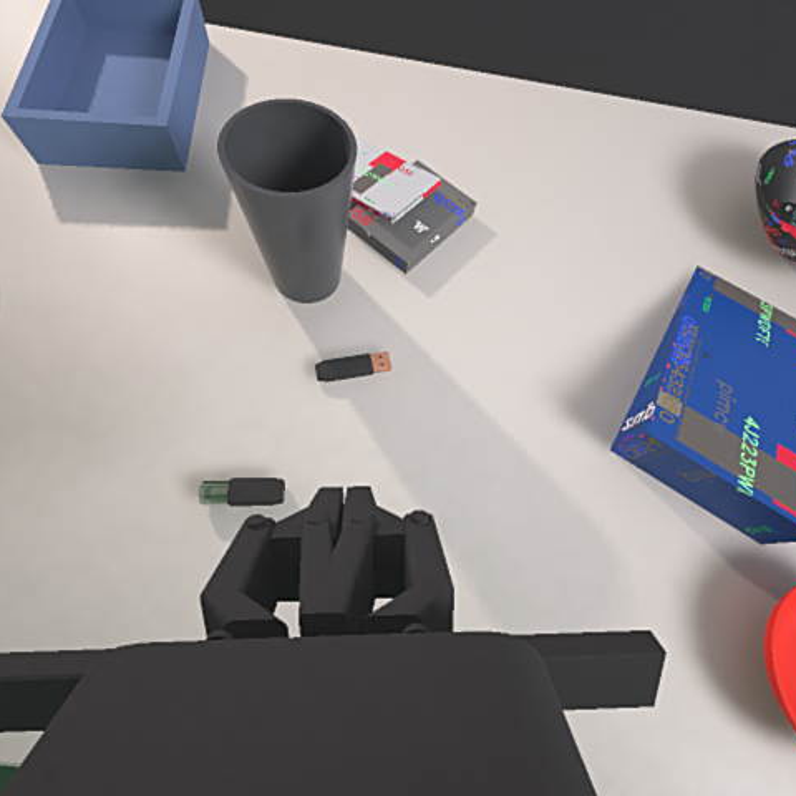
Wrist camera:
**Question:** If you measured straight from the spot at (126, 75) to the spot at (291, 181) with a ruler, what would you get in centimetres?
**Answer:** 21.5

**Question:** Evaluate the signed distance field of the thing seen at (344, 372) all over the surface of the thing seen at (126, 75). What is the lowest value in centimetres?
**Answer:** 18.9

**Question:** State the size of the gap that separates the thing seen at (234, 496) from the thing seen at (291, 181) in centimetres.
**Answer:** 11.8

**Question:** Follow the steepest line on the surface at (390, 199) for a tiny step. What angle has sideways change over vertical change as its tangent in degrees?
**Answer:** 80

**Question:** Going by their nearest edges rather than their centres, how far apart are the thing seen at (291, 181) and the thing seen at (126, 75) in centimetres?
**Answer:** 10.2

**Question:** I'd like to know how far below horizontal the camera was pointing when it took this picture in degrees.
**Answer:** 68

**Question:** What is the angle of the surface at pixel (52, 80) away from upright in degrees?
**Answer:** 0

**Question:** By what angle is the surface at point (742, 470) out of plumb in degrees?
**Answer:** 78

